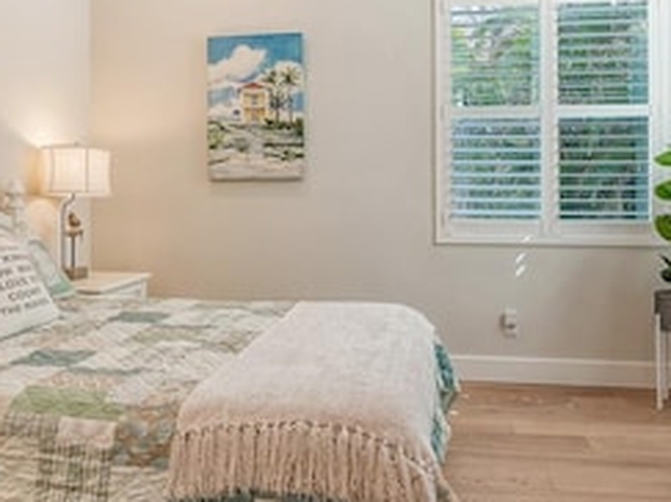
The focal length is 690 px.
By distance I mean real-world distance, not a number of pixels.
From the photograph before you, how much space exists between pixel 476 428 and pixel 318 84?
2.19m

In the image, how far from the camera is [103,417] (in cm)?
166

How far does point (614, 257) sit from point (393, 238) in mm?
1281

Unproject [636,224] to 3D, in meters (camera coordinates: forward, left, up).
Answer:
(4.05, -1.73, 0.16)

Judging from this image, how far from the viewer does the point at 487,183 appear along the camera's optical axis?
4158 mm

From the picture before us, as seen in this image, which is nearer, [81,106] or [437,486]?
[437,486]

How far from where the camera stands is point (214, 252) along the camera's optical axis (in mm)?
4362

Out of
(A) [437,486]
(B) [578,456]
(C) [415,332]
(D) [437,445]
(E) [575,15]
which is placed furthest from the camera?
(E) [575,15]

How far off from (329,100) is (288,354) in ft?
8.24

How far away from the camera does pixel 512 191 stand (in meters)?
4.14

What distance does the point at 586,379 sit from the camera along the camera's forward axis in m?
4.13

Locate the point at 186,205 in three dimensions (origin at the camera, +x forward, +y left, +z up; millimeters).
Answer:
(4362, 950, 296)

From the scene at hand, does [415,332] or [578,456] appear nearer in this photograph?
[415,332]

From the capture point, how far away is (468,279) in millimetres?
4204

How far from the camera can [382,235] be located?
4247mm

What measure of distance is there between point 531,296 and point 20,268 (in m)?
2.82

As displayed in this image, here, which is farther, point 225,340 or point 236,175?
point 236,175

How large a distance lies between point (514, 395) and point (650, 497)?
1.29 m

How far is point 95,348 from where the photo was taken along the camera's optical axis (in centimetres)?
220

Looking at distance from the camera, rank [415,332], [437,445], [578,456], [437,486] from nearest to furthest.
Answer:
[437,486], [437,445], [415,332], [578,456]

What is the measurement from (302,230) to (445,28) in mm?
1487

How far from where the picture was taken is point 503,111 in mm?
4114

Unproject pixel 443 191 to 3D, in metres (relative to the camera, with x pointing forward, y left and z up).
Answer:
(4.17, -0.64, 0.36)
